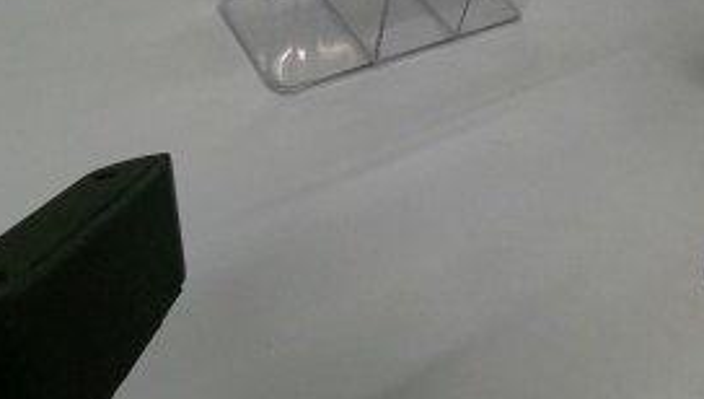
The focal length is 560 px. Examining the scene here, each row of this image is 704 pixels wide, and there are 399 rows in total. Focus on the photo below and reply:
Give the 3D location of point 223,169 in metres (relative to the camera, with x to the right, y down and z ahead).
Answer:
(-0.042, -0.010, 0.190)

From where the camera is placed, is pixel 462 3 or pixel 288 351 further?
pixel 462 3

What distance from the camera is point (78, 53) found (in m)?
0.211

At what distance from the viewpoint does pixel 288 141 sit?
19.9 cm

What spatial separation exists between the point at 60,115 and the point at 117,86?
0.021m

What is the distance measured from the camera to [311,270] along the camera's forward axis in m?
0.174

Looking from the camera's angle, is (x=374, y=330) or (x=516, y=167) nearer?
(x=374, y=330)

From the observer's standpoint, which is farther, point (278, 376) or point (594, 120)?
point (594, 120)

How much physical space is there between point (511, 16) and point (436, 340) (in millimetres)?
157

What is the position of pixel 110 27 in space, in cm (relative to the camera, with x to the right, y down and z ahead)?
(-9.1, -6.6, 22.0)

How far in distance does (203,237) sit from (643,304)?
0.468ft

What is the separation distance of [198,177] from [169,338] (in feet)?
0.173

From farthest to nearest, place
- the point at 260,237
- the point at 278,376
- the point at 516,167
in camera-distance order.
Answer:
the point at 516,167 > the point at 260,237 > the point at 278,376

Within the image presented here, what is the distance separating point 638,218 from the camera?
19.6 cm

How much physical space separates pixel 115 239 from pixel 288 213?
107 millimetres

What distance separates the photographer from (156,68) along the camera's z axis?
8.32 inches

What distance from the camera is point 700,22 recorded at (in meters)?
0.270

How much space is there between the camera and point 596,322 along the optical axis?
173 millimetres

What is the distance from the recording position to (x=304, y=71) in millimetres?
211

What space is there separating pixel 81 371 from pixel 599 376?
0.471 ft

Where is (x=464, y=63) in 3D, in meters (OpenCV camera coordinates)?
(0.048, -0.057, 0.231)

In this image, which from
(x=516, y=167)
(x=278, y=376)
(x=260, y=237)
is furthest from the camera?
(x=516, y=167)

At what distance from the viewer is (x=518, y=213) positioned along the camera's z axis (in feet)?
0.632
